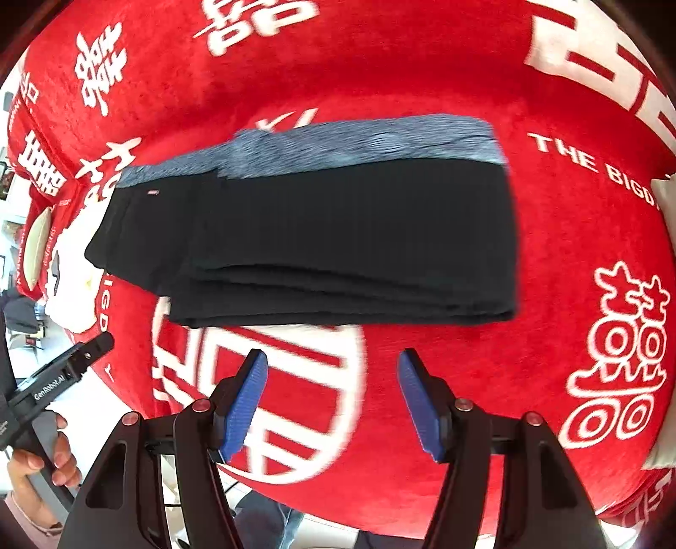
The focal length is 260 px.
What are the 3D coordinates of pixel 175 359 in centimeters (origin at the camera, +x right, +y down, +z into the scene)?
(-18.1, 8.1, 25.3)

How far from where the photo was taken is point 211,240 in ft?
0.648

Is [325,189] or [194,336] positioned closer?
[325,189]

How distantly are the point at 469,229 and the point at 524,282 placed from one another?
0.225ft

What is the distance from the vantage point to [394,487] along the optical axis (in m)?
0.161

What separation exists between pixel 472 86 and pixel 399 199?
19.1cm

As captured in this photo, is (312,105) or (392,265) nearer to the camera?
(392,265)

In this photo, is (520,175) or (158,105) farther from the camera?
(158,105)

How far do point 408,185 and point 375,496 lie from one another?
245 mm

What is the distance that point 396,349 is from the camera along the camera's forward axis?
0.588 feet

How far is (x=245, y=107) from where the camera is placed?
29.5 centimetres

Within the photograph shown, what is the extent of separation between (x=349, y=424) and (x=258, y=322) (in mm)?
107

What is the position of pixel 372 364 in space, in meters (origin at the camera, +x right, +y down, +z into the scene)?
(0.028, 0.055, 0.183)

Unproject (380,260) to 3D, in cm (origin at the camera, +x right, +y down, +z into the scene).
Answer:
(2.9, -1.8, 16.1)

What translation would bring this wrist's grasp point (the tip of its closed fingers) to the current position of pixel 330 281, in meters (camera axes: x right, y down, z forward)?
(-0.003, -0.042, 0.040)

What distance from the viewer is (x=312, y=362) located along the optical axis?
19.5 centimetres

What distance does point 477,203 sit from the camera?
0.478 ft

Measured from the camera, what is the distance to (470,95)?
194mm

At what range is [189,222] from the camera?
0.262 metres

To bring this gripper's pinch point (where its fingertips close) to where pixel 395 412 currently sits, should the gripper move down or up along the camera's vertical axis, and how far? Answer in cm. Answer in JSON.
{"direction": "down", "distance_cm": 5.4}

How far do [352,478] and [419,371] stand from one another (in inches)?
5.94

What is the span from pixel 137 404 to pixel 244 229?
340 mm

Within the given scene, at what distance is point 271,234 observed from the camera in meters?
0.184

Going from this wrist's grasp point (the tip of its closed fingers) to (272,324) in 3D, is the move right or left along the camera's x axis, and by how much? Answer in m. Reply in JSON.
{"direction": "left", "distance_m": 0.049}

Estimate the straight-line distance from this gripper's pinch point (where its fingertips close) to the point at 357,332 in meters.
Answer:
0.063
